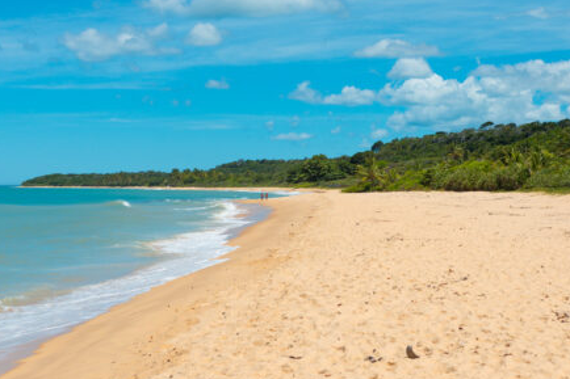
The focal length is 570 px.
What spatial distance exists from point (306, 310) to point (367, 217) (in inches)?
892

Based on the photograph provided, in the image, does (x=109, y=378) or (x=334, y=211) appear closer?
(x=109, y=378)

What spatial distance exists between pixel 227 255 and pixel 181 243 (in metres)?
7.11

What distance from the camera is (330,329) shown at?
8879mm

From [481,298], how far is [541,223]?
1540 cm

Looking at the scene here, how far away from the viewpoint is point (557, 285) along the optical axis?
1099 cm

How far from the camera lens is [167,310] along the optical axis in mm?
12371

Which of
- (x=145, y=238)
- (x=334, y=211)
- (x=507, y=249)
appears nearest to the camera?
(x=507, y=249)

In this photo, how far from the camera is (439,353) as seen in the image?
751 cm

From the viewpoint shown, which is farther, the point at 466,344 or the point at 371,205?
the point at 371,205

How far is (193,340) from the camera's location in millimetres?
9429

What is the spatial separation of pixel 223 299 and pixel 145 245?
1632cm

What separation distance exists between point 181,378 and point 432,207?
32.1m

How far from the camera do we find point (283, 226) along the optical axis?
34092 mm

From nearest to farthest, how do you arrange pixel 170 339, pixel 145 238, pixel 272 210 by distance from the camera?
1. pixel 170 339
2. pixel 145 238
3. pixel 272 210

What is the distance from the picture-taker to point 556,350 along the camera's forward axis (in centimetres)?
740

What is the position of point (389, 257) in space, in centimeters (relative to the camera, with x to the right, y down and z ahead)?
(273, 175, 1548)

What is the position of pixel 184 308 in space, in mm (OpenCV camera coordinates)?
(-2118, 2461, 12229)

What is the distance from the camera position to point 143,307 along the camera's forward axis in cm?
1316

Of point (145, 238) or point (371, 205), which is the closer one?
point (145, 238)

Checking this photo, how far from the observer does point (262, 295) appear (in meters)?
12.1

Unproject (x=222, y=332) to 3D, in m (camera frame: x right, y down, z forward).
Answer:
(-1.04, 2.31, 9.62)

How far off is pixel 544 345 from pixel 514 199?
3690 centimetres
